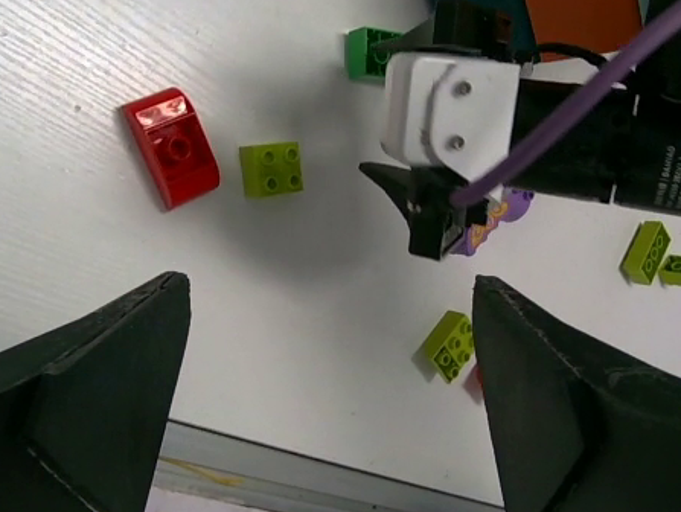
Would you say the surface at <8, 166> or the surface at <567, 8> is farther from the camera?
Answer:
the surface at <567, 8>
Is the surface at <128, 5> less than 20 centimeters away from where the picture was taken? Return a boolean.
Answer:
false
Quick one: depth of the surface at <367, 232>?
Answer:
about 43.3 centimeters
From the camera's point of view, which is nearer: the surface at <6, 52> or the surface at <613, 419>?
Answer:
the surface at <613, 419>
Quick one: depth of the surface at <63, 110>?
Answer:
about 30.7 centimeters
